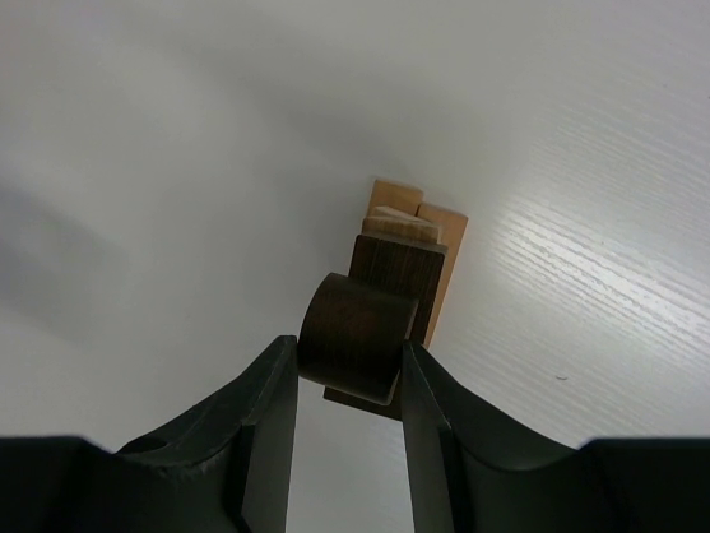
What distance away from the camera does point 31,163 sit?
0.31 meters

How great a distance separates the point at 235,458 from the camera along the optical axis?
71mm

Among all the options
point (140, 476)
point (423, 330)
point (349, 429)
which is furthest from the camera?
point (349, 429)

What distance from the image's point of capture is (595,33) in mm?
236

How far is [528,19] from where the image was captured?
241mm

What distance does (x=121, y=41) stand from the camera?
0.29 metres

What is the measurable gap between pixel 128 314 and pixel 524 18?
275mm

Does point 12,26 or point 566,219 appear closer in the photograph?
point 566,219

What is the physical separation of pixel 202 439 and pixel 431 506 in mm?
43

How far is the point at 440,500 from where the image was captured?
3.14 inches

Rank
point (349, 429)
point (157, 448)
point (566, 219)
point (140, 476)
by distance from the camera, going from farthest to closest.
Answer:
point (349, 429), point (566, 219), point (157, 448), point (140, 476)

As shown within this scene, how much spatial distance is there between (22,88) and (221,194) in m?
0.14

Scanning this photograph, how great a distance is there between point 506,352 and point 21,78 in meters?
0.33

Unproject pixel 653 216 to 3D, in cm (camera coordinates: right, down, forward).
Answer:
(14.3, -2.4, 23.9)

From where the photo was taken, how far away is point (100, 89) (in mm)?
295

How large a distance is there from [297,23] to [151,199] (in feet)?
0.42

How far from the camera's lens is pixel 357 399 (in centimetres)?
16.6

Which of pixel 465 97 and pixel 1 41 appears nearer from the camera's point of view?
pixel 465 97

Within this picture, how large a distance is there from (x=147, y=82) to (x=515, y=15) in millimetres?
202

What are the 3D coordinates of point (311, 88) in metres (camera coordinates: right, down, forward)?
(-0.023, -0.094, 0.268)

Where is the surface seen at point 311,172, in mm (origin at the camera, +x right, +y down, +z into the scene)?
(-23, -51, 273)

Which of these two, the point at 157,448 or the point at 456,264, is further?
the point at 456,264

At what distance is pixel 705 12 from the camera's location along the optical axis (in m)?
0.23
